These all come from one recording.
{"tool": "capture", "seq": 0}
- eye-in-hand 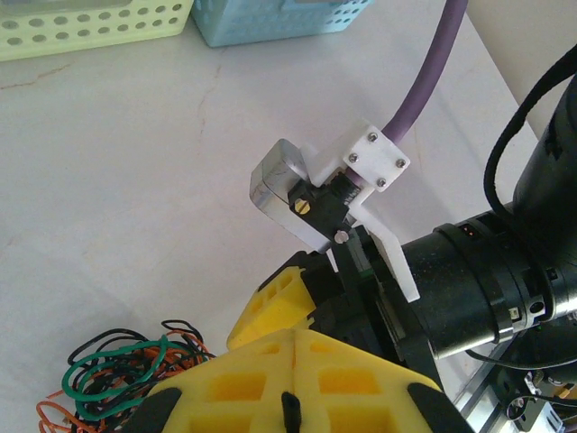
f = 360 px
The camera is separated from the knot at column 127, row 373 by 0.218 meters.
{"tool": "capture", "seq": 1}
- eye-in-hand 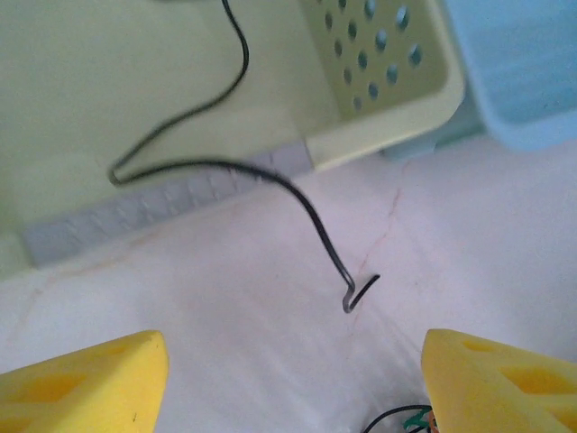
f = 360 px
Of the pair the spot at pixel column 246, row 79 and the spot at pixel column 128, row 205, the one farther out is the spot at pixel column 246, row 79.
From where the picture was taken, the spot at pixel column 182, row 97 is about 0.178 meters away.
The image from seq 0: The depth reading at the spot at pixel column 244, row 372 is 0.071 meters.
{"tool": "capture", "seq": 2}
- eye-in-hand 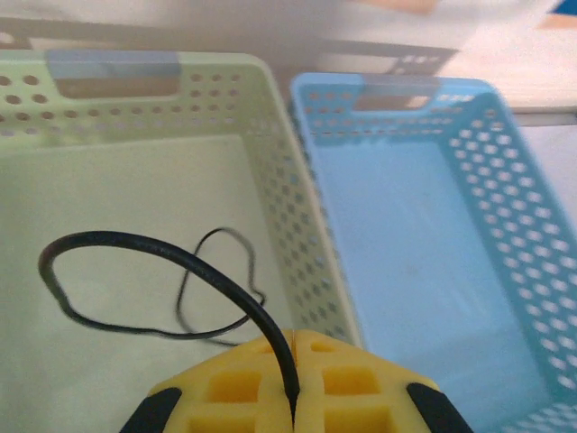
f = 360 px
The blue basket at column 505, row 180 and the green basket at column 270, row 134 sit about 0.223 meters from each other.
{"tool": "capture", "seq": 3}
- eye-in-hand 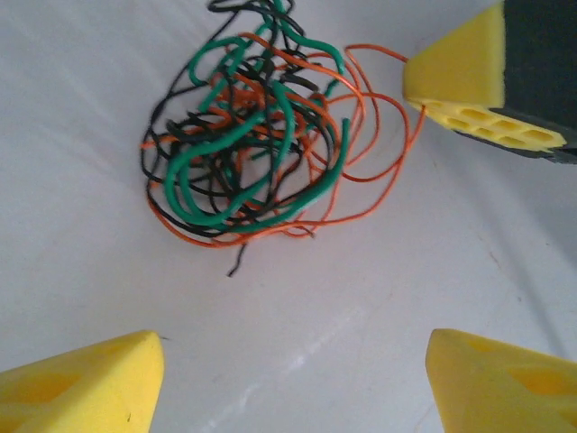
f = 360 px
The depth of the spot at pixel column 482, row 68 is 0.122 meters.
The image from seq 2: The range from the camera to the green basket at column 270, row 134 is 0.268 meters.
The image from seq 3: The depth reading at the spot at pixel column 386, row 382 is 0.190 meters.
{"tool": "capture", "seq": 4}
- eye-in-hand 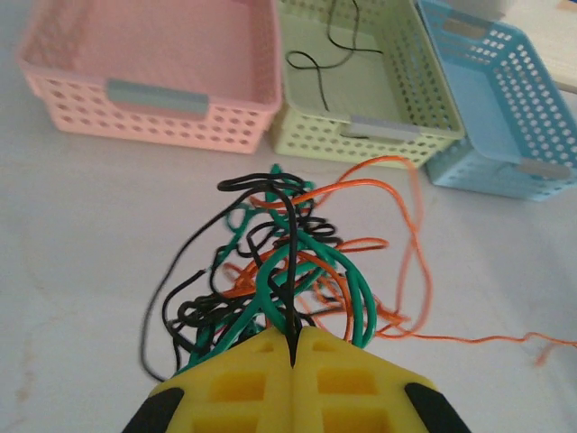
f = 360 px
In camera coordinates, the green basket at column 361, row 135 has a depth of 0.373 meters.
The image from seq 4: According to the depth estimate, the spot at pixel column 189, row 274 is 0.308 meters from the camera.
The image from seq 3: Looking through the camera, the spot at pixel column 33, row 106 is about 0.140 meters away.
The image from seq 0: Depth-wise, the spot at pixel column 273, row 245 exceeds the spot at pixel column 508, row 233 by 0.150 meters.
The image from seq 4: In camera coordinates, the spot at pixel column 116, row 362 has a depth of 0.261 meters.
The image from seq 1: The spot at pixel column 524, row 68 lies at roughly 0.232 meters from the camera.
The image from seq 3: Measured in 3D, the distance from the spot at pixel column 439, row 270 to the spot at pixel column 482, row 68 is 0.127 meters.
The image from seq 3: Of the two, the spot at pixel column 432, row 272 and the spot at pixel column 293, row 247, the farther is the spot at pixel column 432, row 272.
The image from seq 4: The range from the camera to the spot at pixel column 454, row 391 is 0.331 meters.
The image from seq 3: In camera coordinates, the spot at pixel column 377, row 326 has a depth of 0.192 meters.
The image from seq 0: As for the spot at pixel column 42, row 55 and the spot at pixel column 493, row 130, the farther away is the spot at pixel column 493, row 130.
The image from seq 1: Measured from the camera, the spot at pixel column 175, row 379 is 0.171 meters away.
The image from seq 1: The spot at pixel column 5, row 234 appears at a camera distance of 0.088 meters.
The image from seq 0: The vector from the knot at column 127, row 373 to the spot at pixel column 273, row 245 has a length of 0.146 meters.
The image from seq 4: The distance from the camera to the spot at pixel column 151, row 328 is 0.279 meters.
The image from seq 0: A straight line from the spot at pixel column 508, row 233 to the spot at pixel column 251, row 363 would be 0.141 meters long.
